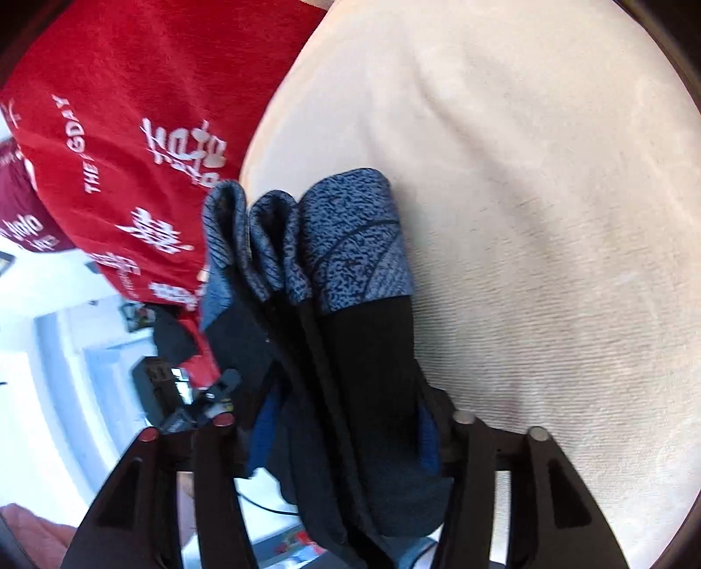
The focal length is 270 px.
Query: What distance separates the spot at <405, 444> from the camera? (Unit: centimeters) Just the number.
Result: 9.4
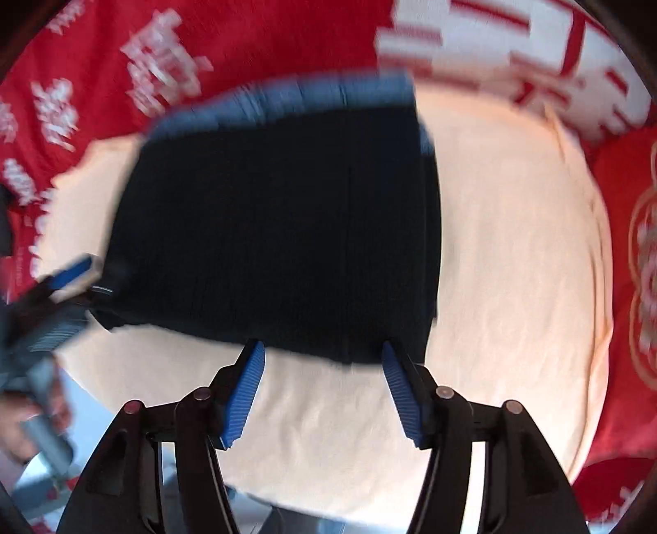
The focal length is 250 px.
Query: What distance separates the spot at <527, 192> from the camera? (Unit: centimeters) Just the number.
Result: 15.7
